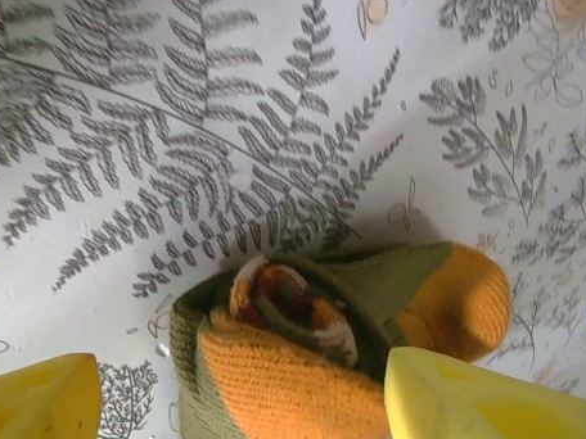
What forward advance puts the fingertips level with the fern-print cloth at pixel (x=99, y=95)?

0.037 metres

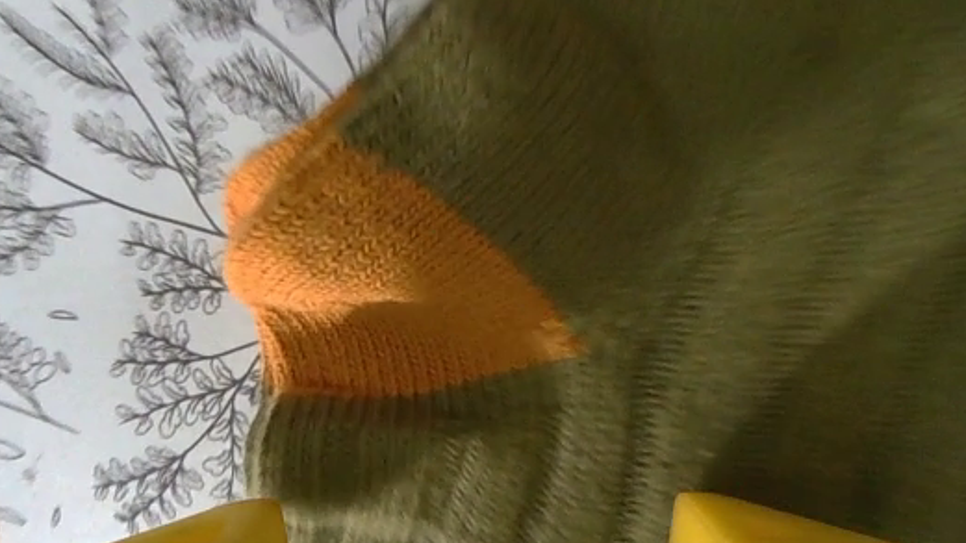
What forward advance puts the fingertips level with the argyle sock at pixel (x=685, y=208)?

0.015 metres

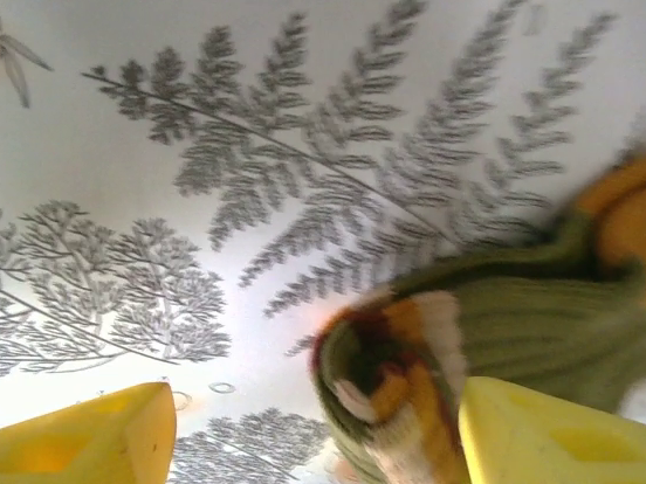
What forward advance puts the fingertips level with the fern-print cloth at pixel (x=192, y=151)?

0.010 metres

